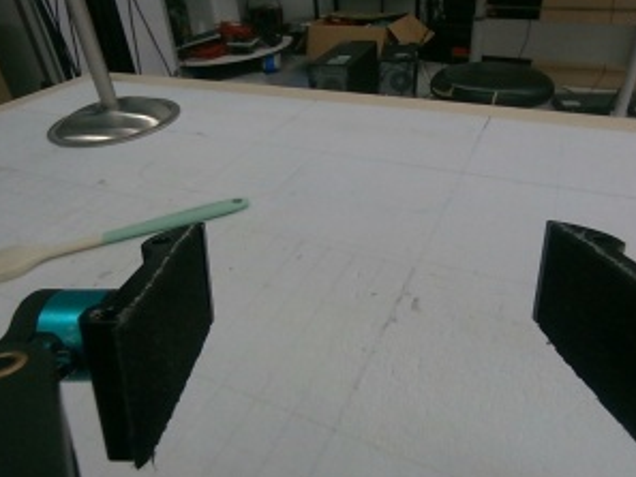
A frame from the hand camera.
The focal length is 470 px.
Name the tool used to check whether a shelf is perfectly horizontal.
A spirit level
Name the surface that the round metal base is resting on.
The white tabletop
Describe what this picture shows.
A gripper with two black fingers is open over a white tabletop holding a utensil with a green handle and a round metal base with a pole, with a cluttered room behind.
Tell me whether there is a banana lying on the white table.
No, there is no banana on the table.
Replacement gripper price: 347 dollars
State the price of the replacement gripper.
347 dollars
For pixel [570, 3] and pixel [275, 187], which is farther from the camera?
Pixel [570, 3]
Are the camera and the point seen at [84, 244] separated by more than 50 cm?
No
